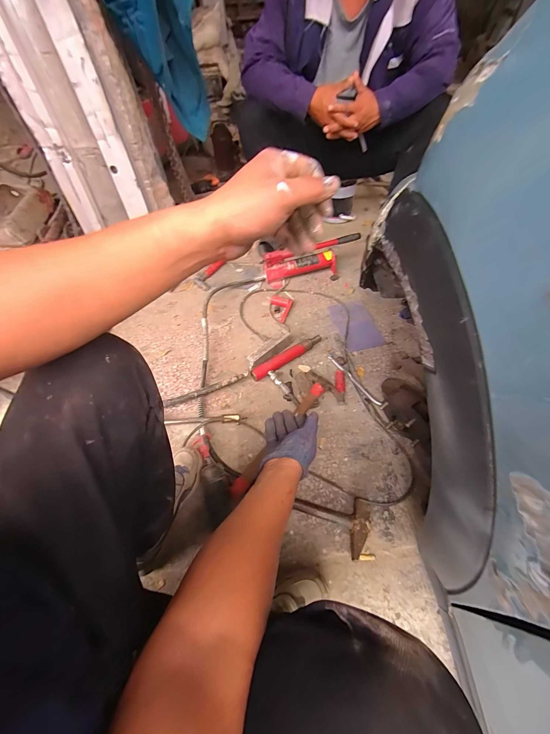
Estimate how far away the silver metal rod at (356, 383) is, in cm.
89.9
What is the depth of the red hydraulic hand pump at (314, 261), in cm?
114.8
